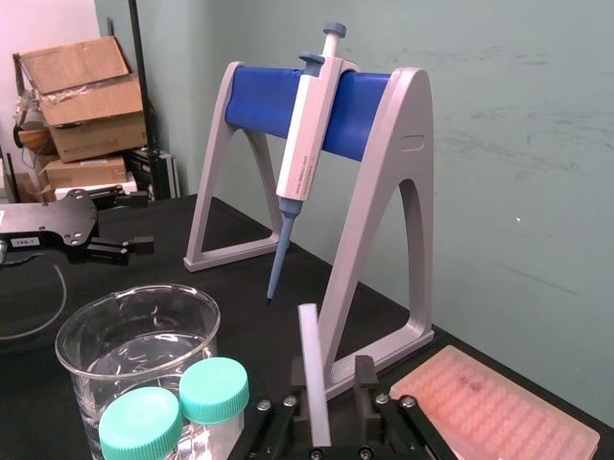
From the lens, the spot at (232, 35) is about 44.0 in away.
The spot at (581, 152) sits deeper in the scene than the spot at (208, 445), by 13.2 in.
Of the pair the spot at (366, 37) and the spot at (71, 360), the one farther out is the spot at (366, 37).
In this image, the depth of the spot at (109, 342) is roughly 10.2 in.
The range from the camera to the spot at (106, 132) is 65.3 in.
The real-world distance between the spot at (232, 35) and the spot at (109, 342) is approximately 43.0 in.
